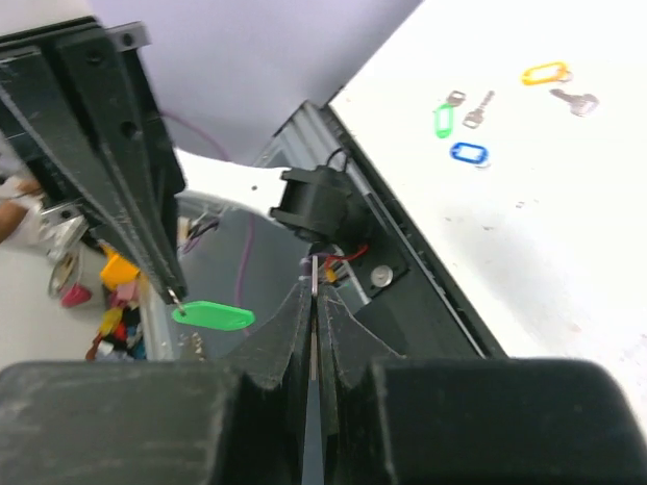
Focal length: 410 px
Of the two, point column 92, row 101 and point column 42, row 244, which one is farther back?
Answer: point column 42, row 244
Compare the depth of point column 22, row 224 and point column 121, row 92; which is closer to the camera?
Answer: point column 121, row 92
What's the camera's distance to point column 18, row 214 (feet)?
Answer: 4
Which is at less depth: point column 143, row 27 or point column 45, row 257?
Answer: point column 143, row 27
